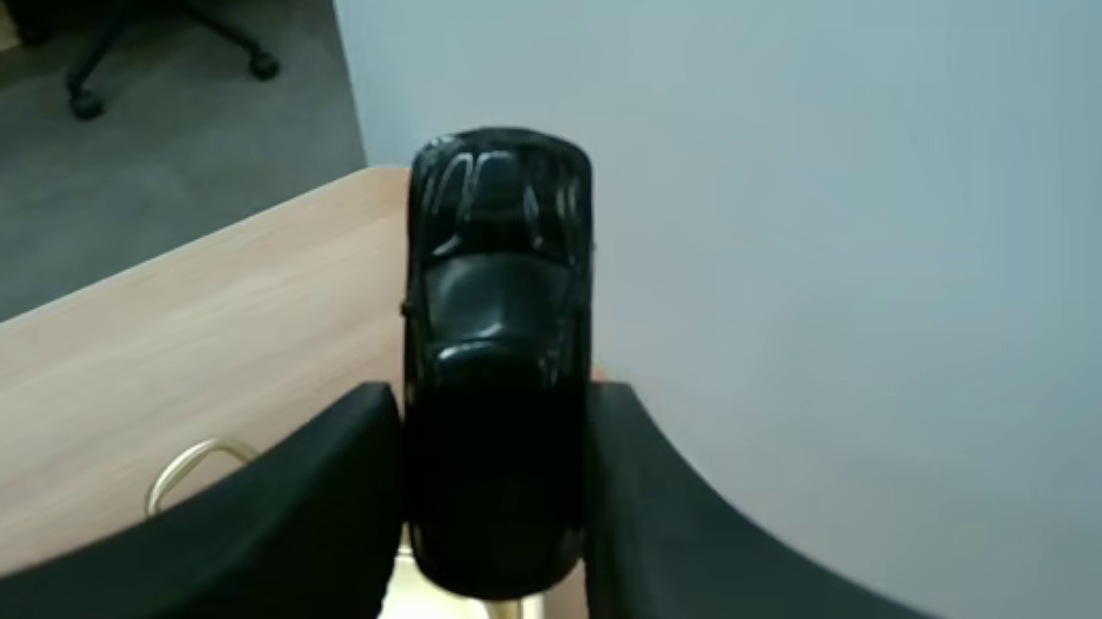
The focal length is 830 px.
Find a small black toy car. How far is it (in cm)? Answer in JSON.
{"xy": [496, 357], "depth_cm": 10.6}
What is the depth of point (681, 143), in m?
0.355
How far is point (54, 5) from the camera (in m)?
2.167
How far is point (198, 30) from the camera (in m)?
2.223
